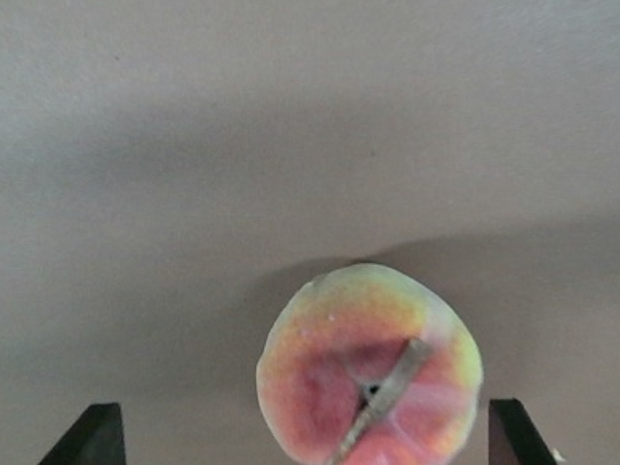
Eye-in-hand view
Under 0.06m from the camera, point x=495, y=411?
No
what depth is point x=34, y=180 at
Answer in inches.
Around 10.7in
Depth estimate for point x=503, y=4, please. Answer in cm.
Around 22.1cm
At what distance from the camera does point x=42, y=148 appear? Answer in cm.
Around 26.7cm
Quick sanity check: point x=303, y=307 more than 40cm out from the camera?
No
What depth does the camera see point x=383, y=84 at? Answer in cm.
Around 23.6cm
